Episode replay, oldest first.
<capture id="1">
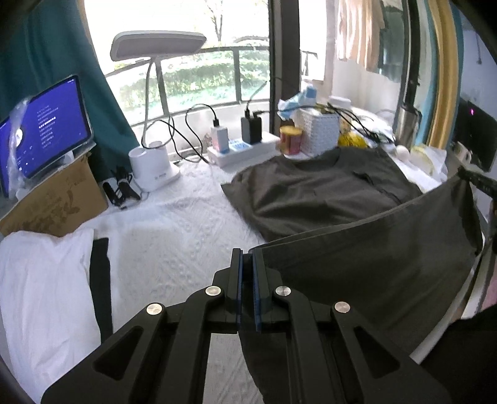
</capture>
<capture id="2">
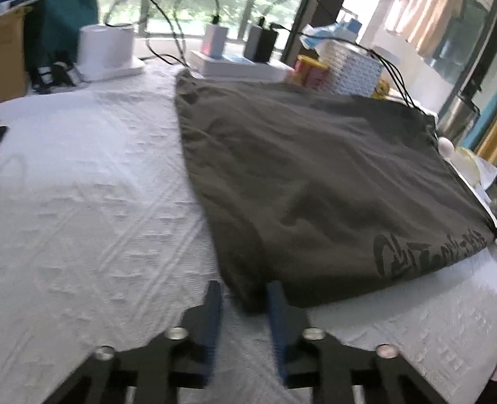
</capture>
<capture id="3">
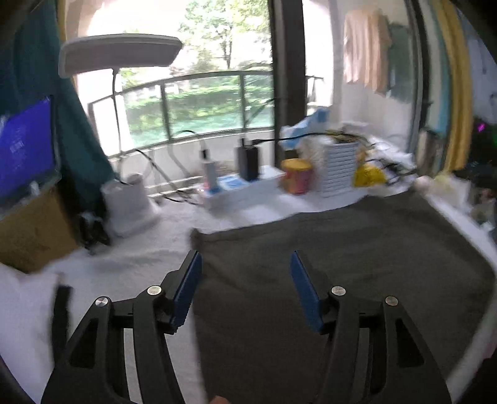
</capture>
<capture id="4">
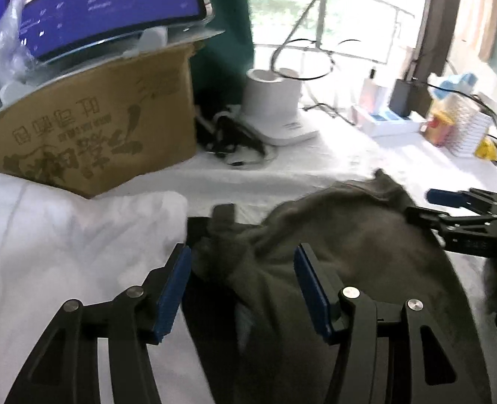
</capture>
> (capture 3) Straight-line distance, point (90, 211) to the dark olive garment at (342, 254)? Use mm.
493
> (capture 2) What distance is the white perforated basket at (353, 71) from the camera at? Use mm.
358
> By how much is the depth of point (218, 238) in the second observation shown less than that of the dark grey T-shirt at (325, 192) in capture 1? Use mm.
210
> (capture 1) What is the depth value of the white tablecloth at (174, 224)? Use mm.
306
